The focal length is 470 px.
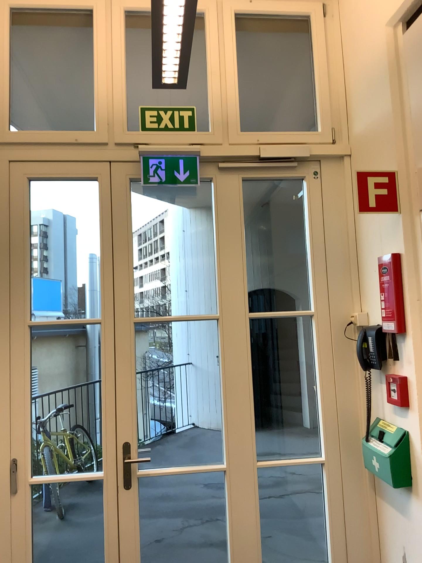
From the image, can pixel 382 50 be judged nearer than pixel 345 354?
Yes

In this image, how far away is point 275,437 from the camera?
14.5 ft

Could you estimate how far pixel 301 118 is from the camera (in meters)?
3.84

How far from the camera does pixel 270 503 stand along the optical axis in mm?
4223

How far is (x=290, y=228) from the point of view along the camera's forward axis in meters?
4.25

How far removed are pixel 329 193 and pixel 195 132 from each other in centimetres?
82

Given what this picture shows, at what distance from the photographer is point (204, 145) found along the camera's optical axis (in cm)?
254

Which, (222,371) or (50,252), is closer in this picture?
(222,371)

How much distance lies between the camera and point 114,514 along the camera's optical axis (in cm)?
236

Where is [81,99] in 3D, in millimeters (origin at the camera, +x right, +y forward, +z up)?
(-1039, 3785, 1423)

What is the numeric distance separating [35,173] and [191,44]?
1.11 meters

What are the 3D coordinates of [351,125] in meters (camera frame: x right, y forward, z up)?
(0.77, 2.56, 0.82)

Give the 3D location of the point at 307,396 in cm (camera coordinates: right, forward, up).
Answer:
(88, 424, -109)

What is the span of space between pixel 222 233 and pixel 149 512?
114 inches

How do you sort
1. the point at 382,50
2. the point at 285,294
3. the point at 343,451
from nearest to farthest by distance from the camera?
the point at 382,50, the point at 343,451, the point at 285,294

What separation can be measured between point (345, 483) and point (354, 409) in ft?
1.28

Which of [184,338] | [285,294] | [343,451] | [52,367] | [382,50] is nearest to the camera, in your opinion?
[382,50]

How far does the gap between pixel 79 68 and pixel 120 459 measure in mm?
2651

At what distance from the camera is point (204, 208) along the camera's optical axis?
2.72 m

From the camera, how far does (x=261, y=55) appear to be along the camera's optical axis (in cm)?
332

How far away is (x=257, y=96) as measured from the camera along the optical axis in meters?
3.86

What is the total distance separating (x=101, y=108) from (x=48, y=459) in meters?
2.69
